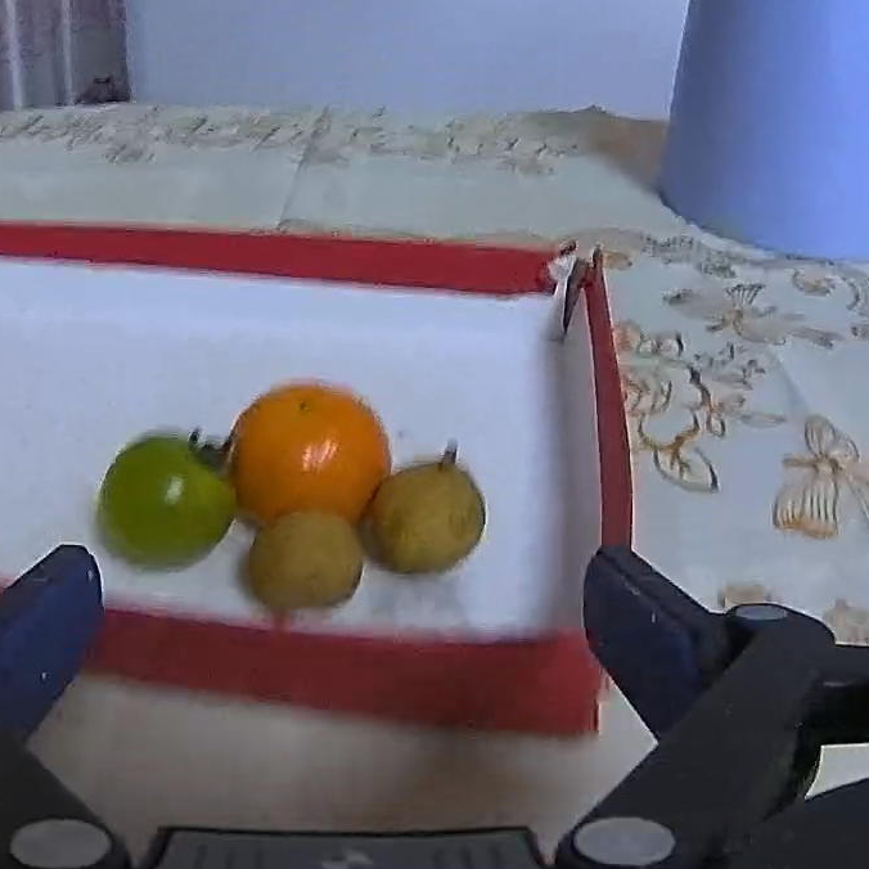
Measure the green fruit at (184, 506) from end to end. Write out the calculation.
Actual span ~ 3.3 cm
Opposite edges: (101, 486), (233, 519)
Span in pixels = sqrt((233 - 101)**2 + (519 - 486)**2) = 136 px
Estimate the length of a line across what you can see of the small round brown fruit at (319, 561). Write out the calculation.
Actual span ~ 2.6 cm
Opposite edges: (246, 561), (361, 561)
Span in pixels = 361 - 246 = 115 px
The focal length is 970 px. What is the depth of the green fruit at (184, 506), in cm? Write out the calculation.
Depth = focal length * actual span / span in pixels = 970 * 3.3 / 136 = 23.5 cm
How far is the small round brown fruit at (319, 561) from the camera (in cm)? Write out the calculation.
Depth = focal length * actual span / span in pixels = 970 * 2.6 / 115 = 21.9 cm
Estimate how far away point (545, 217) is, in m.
0.468
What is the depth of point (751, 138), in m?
0.432
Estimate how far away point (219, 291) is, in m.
0.348
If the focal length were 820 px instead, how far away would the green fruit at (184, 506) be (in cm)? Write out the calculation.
Depth = focal length * actual span / span in pixels = 820 * 3.3 / 136 = 19.9 cm
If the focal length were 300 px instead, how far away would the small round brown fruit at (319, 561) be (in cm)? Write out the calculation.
Depth = focal length * actual span / span in pixels = 300 * 2.6 / 115 = 6.8 cm
